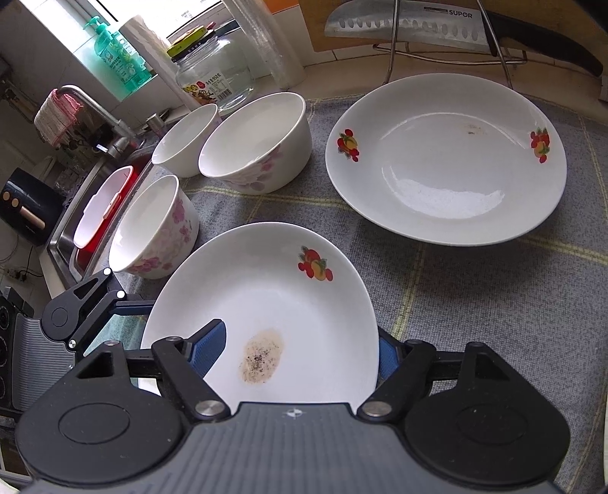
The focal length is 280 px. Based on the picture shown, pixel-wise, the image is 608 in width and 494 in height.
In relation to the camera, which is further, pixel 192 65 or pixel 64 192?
pixel 64 192

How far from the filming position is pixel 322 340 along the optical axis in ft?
0.487

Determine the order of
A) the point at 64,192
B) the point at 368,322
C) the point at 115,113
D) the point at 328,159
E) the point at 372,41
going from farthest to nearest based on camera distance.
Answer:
the point at 64,192, the point at 115,113, the point at 372,41, the point at 328,159, the point at 368,322

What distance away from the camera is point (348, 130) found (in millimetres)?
212

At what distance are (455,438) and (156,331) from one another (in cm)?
18.9

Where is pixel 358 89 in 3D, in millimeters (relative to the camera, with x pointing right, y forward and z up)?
(76, 284, 199)

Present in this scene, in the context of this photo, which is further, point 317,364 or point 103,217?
point 103,217

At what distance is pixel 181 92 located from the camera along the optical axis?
42.5 cm

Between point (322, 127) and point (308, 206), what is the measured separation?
0.105m

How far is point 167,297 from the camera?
186mm

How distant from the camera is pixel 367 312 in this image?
0.121m

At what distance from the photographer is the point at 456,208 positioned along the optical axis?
0.533 ft

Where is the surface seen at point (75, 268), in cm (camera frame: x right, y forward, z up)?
(-47.7, 48.0, -2.1)

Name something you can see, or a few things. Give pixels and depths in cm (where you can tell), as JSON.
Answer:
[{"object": "window", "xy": [152, 14]}, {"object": "grey checked cloth", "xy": [475, 289], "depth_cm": 13.9}, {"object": "matching plate", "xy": [445, 160], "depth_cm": 18.2}, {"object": "steel sink", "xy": [65, 228], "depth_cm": 74.4}]

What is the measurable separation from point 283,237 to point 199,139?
0.637 ft

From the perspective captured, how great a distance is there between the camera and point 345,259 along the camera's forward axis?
13.6 centimetres

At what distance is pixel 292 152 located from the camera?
210mm

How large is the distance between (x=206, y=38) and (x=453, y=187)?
0.396 m
